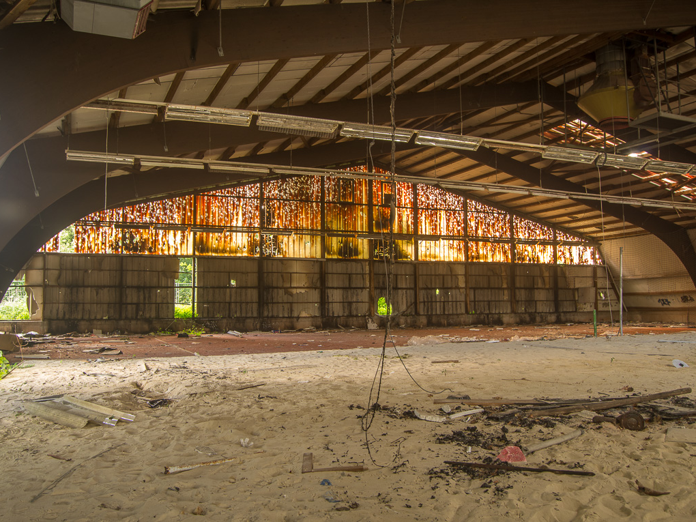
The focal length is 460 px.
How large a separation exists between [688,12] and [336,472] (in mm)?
10753

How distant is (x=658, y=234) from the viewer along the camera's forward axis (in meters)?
22.4

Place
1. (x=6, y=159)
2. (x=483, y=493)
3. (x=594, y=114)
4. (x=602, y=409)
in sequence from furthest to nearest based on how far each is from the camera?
(x=594, y=114) → (x=6, y=159) → (x=602, y=409) → (x=483, y=493)

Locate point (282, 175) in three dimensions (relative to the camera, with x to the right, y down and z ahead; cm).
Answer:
(-288, -378, 2016)

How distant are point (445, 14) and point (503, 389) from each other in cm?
609

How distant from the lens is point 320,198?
68.0 ft

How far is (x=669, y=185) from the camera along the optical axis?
19164mm

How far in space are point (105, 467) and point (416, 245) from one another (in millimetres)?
19273

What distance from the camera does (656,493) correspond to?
135 inches

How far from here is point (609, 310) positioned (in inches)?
1046

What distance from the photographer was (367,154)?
62.1 feet

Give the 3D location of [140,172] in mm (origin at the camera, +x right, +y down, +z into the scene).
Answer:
(-6892, -2928, 15083)

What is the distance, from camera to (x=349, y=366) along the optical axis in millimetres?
9287

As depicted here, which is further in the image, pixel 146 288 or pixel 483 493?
pixel 146 288

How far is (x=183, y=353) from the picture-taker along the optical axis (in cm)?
1204

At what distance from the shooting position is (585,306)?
84.5ft

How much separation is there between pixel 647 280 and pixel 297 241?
61.6 feet

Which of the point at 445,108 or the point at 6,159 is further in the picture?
the point at 445,108

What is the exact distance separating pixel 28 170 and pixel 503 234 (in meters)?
20.9

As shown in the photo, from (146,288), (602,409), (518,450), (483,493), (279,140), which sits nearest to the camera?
(483,493)

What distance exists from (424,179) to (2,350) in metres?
12.2

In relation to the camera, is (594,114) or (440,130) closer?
(594,114)

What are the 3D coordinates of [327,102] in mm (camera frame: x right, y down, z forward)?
(-564, -4248, 12324)
